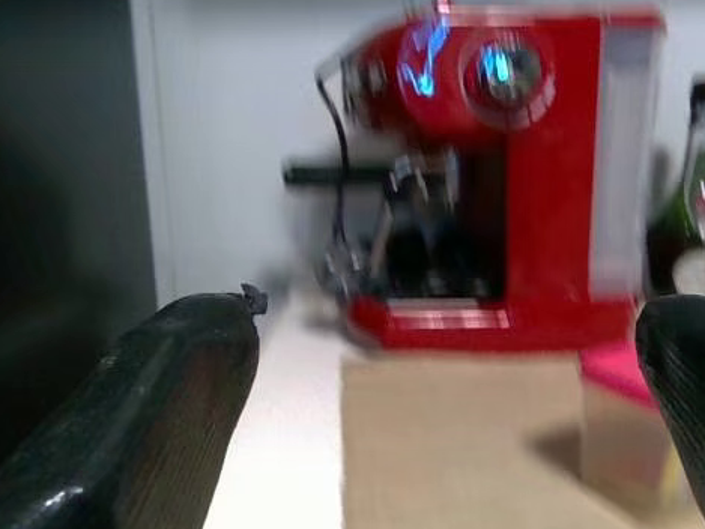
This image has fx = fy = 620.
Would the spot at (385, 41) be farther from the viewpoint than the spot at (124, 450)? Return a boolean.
true
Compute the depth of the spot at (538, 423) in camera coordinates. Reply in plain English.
The distance from the camera to the spot at (538, 423) is 35.8 centimeters.
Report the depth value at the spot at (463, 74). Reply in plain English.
Along the camera's viewing axis, the spot at (463, 74) is 44.5 centimeters out.
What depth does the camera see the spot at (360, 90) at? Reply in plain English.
The distance from the camera to the spot at (360, 90) is 48.3 centimeters.
